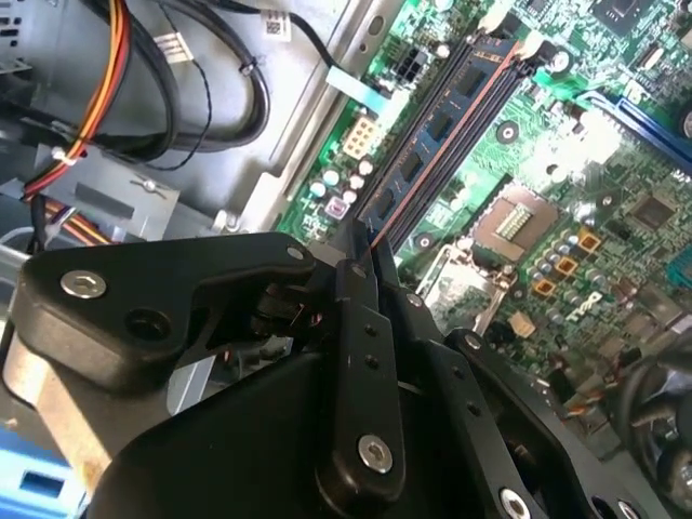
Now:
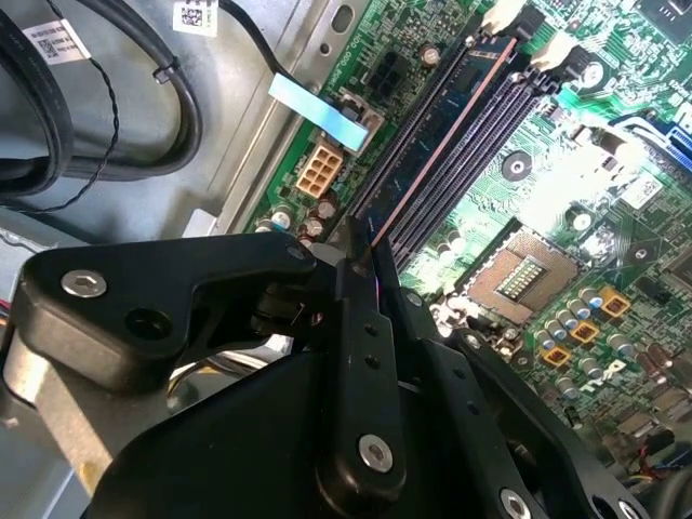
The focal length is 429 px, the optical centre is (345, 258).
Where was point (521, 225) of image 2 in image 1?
[513, 178]
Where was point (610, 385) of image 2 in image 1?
[590, 314]
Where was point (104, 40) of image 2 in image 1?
[204, 46]
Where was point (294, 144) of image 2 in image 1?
[341, 118]
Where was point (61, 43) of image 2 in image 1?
[173, 49]
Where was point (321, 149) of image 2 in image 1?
[362, 122]
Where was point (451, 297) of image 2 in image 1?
[459, 239]
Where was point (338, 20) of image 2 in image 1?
[373, 26]
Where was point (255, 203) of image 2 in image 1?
[309, 166]
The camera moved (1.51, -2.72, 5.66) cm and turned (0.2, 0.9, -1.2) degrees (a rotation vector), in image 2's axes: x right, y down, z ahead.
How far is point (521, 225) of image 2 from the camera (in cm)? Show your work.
Match in image 1: (513, 178)
Lens distortion: small
Without the rotation = (513, 178) rotated by (-0.2, -0.9, 1.2) degrees = (507, 183)
Shift in y = 183 - 225 = -42 px
Pixels from centre = 183 - 258 = -75 px
Depth = (focal length * move down - pixels from centre * move ahead) / shift = (429 * (-2.72) - (-75) * 5.66) / (-42) = (-1166.88 - (-424.5)) / (-42) = -742.38 / (-42) = 17.7 cm
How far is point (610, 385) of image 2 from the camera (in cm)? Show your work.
Match in image 1: (590, 314)
Lens distortion: small
Without the rotation = (590, 314) rotated by (-0.2, -0.9, 1.2) degrees = (580, 320)
Shift in y = 320 - 385 = -65 px
Pixels from centre = 320 - 258 = 62 px
Depth = (focal length * move down - pixels from centre * move ahead) / shift = (429 * (-2.72) - 62 * 5.66) / (-65) = (-1166.88 - 350.92) / (-65) = -1517.8 / (-65) = 23.4 cm
